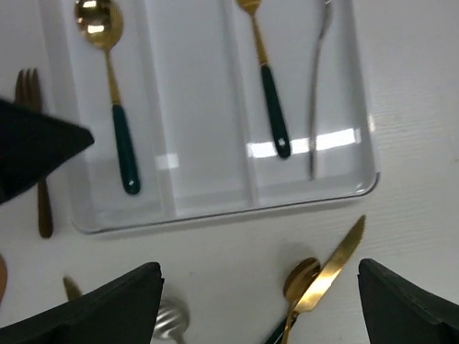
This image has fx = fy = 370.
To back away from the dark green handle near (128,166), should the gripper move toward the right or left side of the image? right
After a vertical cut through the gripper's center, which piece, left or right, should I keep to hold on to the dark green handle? left
